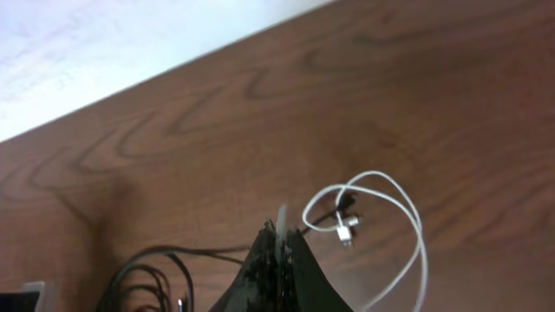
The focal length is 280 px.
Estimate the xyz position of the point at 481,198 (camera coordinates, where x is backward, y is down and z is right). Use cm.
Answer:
(-30.4, 4.8, 22.6)

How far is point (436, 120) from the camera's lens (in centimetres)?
33.2

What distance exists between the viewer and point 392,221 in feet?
1.07

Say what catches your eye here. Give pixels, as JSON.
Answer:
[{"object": "white cable", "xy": [419, 229]}]

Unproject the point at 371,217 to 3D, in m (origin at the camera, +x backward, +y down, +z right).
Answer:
(-0.333, 0.074, 0.115)

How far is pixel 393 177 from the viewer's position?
13.16 inches

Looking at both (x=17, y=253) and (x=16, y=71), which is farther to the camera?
(x=17, y=253)

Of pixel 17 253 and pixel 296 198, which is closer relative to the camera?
pixel 296 198

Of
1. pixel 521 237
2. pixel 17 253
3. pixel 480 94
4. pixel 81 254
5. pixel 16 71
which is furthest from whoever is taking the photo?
pixel 17 253

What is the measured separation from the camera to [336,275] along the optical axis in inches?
13.10

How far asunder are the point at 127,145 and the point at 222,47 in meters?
0.22

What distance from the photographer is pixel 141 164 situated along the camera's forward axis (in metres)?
0.45

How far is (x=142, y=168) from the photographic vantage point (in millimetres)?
445

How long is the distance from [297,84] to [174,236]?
279mm

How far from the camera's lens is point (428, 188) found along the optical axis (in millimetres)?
321

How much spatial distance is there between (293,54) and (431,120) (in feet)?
0.67

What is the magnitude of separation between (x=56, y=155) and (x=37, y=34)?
0.812ft

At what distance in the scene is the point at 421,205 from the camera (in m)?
0.32
